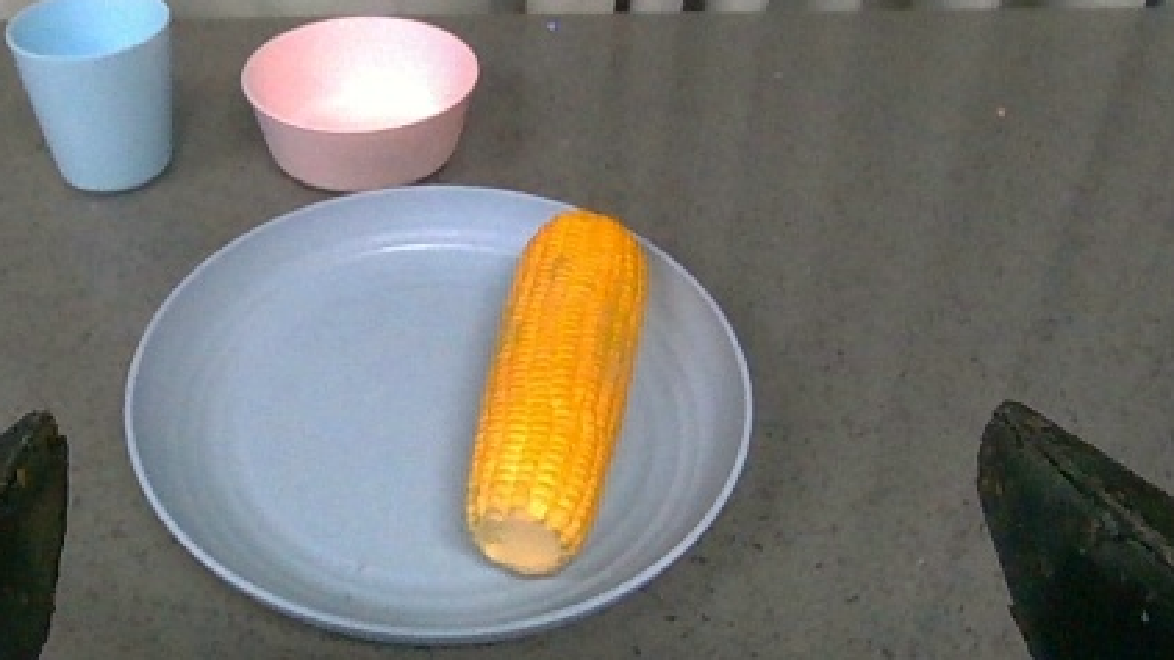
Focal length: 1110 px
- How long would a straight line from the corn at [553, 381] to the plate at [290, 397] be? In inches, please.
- Best guess: 4.4 in.
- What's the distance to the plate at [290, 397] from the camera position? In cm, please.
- Maybe 42.4 cm.
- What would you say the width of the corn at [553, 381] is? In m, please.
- The corn at [553, 381]: about 0.048 m.
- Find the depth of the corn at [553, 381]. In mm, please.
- It's about 369 mm away.
